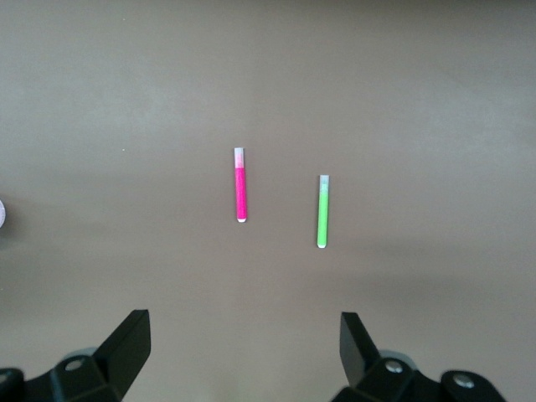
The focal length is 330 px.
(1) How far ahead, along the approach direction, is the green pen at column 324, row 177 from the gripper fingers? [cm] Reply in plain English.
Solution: In the pointing direction, the distance still to close between the jaws and the green pen at column 324, row 177 is 42.2 centimetres.
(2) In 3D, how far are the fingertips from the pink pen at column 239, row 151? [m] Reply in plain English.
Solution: The distance from the fingertips to the pink pen at column 239, row 151 is 0.439 metres.
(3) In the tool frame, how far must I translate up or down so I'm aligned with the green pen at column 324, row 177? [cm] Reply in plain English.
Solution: The up/down move of the end effector in its own frame that lines it up with the green pen at column 324, row 177 is 5.5 centimetres up.
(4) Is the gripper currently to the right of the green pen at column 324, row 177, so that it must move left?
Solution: No.
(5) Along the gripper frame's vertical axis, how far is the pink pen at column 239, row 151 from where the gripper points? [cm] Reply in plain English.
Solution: In the gripper frame, the vertical correction needed to align with the pink pen at column 239, row 151 is 10.2 centimetres up.
